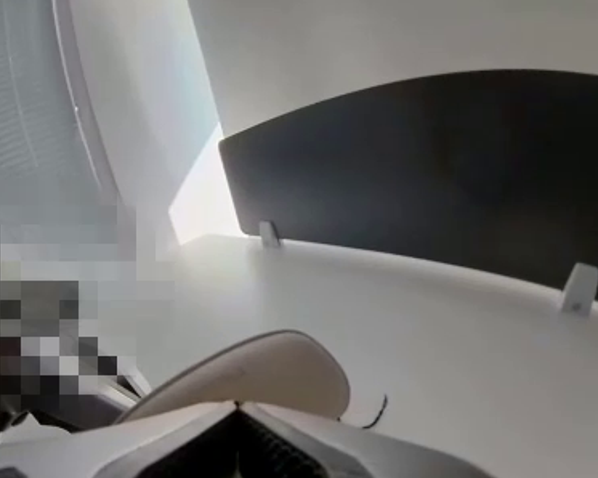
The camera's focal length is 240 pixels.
quick check: the spot at pixel (x=129, y=244) or the spot at pixel (x=417, y=339) closer to cam? the spot at pixel (x=417, y=339)
Taking the spot at pixel (x=295, y=101) as the closer one, how much farther is the spot at pixel (x=214, y=217)? approximately 9.7 in
Determine whether the spot at pixel (x=173, y=113) is positioned farther from the camera than the spot at pixel (x=109, y=177). yes
10 in: is the spot at pixel (x=238, y=77) farther than that from the camera? yes
How far would I have to move to get from the spot at pixel (x=214, y=217) to the spot at pixel (x=173, y=113) in a straight line? approximately 15.1 in
